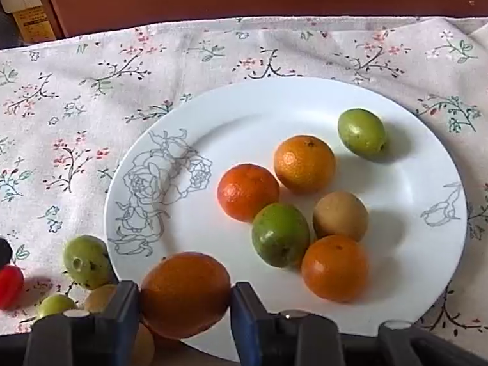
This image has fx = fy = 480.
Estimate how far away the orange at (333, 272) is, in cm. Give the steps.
Real size ~ 3.1 cm
Opposite edges: (327, 300), (343, 236)
Size in the image = sqrt((343 - 327)**2 + (300 - 236)**2) = 66 px
Distance from the camera = focal length * real size / size in the image = 480 * 3.1 / 66 = 22.5 cm
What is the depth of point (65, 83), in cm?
40.7
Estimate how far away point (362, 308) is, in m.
0.21
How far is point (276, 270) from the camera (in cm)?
24.1
